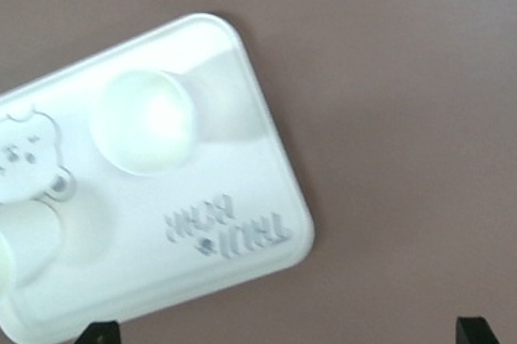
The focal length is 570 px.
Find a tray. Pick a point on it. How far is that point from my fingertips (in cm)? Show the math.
Where the fingertips would meet: at (288, 327), depth ~ 16.4 cm
Tray: at (249, 192), depth ~ 47.5 cm
Ahead = object depth - fingertip depth = 47.5 - 16.4 = 31.1 cm
Right of the fingertips ~ -5.3 cm
Down from the fingertips ~ 0.0 cm
Distance = sqrt(ahead**2 + right**2 + down**2) = sqrt(31.1**2 + (-5.3)**2 + 0.0**2) = 31.5 cm
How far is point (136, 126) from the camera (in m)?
0.458
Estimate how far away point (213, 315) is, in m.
0.496
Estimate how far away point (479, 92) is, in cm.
44.4
